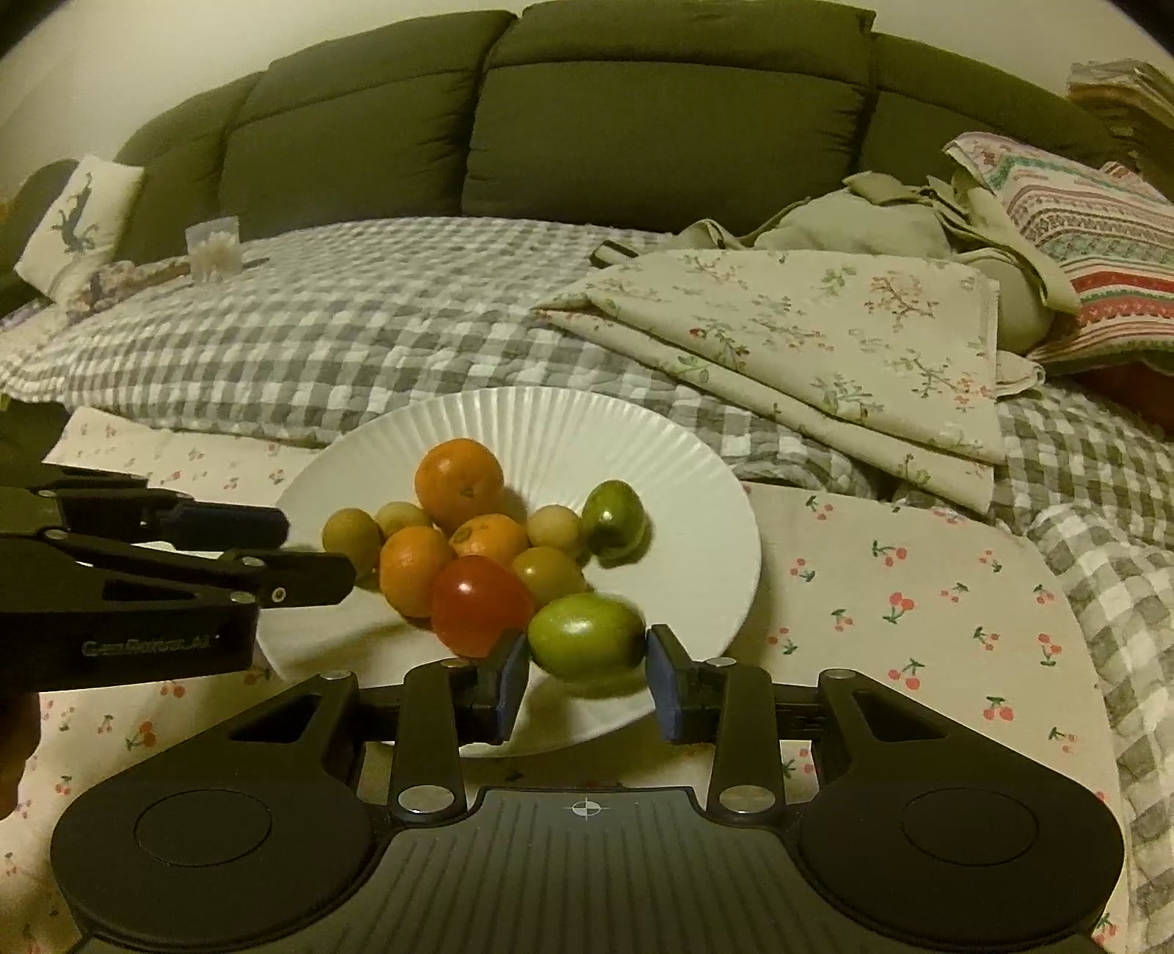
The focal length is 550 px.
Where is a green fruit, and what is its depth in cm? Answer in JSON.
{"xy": [585, 635], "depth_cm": 13.1}
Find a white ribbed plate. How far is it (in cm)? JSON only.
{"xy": [557, 418], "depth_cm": 29.1}
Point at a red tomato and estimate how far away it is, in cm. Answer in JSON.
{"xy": [480, 603], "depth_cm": 18.5}
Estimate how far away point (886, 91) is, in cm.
51.9
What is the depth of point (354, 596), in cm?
21.5
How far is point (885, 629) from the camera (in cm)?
20.7
